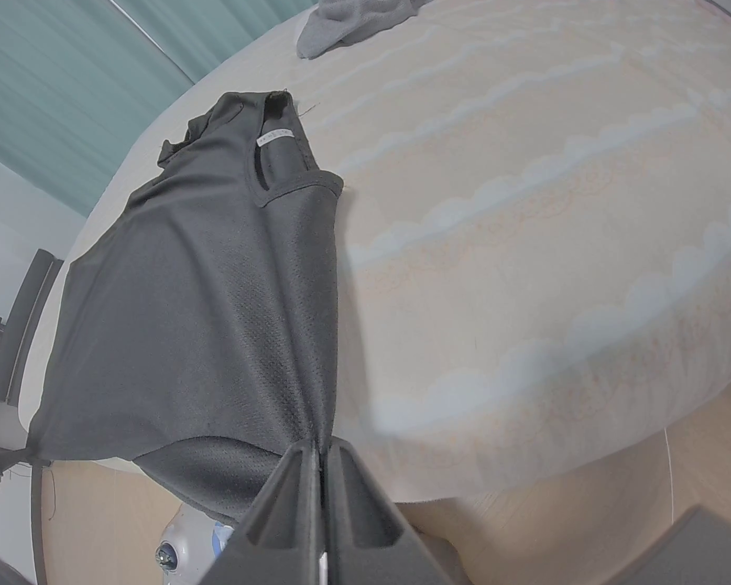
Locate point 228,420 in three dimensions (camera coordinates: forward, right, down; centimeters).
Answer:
(11.4, -6.6, 6.3)

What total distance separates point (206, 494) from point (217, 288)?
0.384ft

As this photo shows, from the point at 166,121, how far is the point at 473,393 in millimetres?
1155

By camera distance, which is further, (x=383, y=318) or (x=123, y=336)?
(x=123, y=336)

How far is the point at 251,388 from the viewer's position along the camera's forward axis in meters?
0.11

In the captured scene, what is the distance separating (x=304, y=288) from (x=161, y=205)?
0.26 metres

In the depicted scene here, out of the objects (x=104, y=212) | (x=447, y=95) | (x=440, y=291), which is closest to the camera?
(x=440, y=291)

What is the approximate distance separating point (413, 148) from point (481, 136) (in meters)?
0.04

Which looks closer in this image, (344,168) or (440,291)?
(440,291)

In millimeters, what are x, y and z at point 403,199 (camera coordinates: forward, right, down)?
(145, 21, -50)

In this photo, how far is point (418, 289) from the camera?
0.12 meters

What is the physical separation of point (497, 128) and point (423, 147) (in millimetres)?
46

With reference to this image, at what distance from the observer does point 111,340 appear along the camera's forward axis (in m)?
0.19

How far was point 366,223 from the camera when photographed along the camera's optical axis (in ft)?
0.48

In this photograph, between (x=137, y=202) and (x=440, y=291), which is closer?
(x=440, y=291)

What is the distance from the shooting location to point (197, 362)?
137 millimetres

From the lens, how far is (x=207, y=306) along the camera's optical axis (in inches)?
5.96

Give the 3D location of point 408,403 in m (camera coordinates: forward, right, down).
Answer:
(0.101, 0.018, 0.043)

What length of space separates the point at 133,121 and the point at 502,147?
80.91 inches

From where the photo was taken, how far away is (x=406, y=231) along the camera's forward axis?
5.32 inches

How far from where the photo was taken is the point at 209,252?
16.8cm

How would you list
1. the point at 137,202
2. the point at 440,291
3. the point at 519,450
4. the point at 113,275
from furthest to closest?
the point at 137,202
the point at 113,275
the point at 440,291
the point at 519,450

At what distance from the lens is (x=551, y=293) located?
0.10 m
